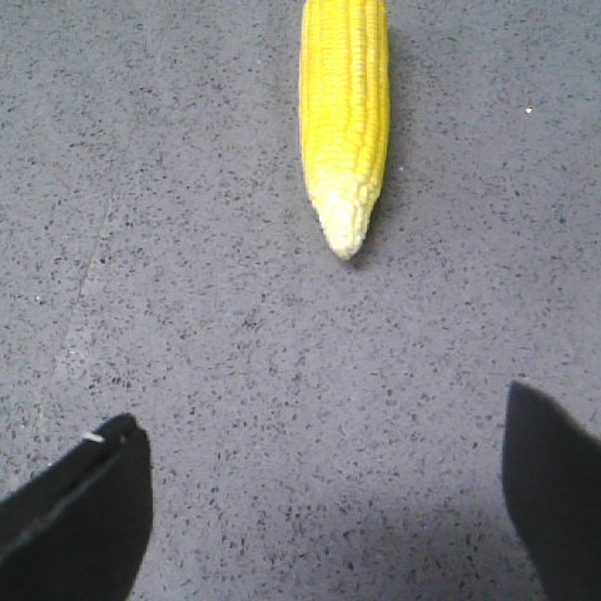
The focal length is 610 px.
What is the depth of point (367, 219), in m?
0.290
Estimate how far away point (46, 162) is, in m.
0.343
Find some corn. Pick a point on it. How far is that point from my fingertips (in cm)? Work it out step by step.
Where the fingertips would meet: pixel (334, 455), depth ≈ 11.7 cm
Corn: pixel (343, 82), depth ≈ 31.2 cm
Forward = object depth - fingertip depth = 31.2 - 11.7 = 19.5 cm
Right of the fingertips ≈ 0.9 cm
Down from the fingertips ≈ -13.5 cm
Distance = √(forward² + right² + down²) = √(19.5² + 0.9² + (-13.5)²) = 23.7 cm
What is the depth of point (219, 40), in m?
0.398
